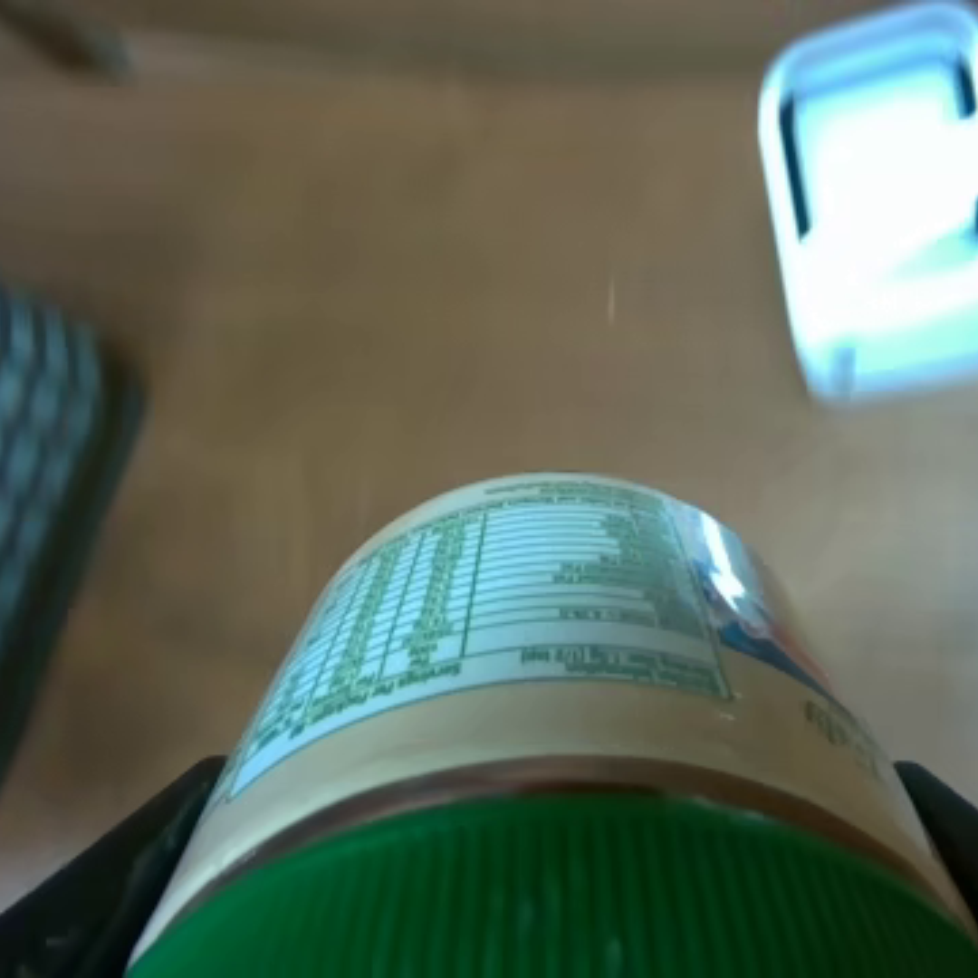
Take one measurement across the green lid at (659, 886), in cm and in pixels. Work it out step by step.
Real size ≈ 4.9 cm
Edge pixels: (226, 886), (908, 886)
Apparent size = 908 - 226 = 682 px
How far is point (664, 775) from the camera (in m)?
0.064
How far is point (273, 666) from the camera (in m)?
0.487
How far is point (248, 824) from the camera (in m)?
0.068
